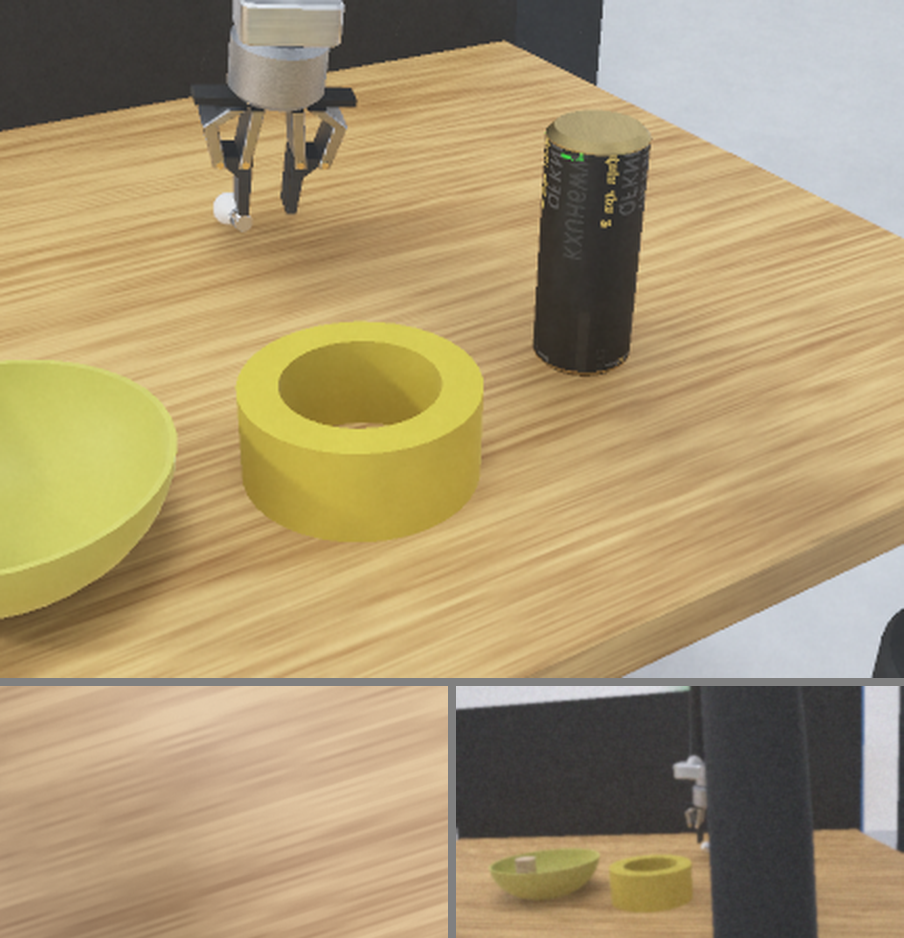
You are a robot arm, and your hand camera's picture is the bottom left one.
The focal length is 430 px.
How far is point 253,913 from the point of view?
166mm

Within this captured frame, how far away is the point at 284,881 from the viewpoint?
16.6cm

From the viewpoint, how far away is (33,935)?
0.159 m

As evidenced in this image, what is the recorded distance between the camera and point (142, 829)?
0.159 m

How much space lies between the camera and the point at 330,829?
16.6 centimetres

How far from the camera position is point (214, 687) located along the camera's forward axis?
0.157 m

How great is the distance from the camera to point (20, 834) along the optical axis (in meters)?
0.155

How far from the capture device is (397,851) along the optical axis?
0.557 feet

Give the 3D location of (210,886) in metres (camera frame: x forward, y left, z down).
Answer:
(0.164, 0.005, 0.028)

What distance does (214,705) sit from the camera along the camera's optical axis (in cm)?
15.8

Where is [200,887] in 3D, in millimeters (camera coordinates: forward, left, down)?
(163, 9, 29)
